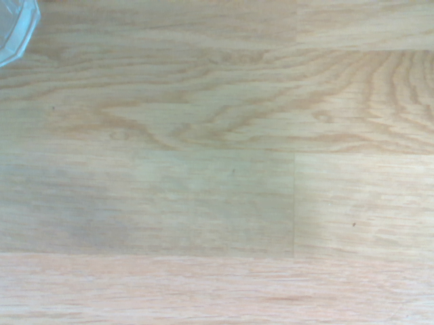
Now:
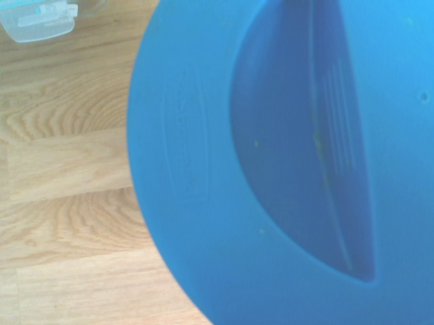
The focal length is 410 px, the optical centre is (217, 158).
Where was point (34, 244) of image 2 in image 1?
[329, 120]
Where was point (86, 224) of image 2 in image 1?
[418, 101]
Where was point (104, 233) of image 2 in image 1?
out of view
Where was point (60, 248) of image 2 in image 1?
[372, 132]
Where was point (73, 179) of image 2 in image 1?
[403, 23]
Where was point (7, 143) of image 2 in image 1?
out of view
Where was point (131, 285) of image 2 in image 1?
out of view
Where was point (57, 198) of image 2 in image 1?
[375, 50]
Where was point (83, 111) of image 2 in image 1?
out of view
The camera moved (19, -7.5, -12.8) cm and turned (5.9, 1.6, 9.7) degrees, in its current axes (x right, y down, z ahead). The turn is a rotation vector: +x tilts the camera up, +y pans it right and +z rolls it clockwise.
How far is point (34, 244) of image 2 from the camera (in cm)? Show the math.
In image 1: (329, 120)
Lens distortion: small
With the camera's turn undone = (329, 120) rotated by (-5.9, -1.6, -9.7) degrees = (312, 145)
Disparity in x = 312 - 34 = 278 px
Pixels from centre = 312 - 217 = 95 px
Depth = (focal length * move right - pixels from centre * move ahead) / disparity = (410 * 19 - 95 * (-12.8)) / 278 = (7790 - (-1216)) / 278 = 9006 / 278 = 32.4 cm
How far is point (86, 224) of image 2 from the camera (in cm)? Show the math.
In image 1: (418, 101)
Lens distortion: small
With the camera's turn undone = (418, 101) rotated by (-5.9, -1.6, -9.7) degrees = (393, 113)
Disparity in x = 393 - 86 = 307 px
Pixels from centre = 393 - 217 = 176 px
Depth = (focal length * move right - pixels from centre * move ahead) / disparity = (410 * 19 - 176 * (-12.8)) / 307 = (7790 - (-2252.8)) / 307 = 10042.8 / 307 = 32.7 cm
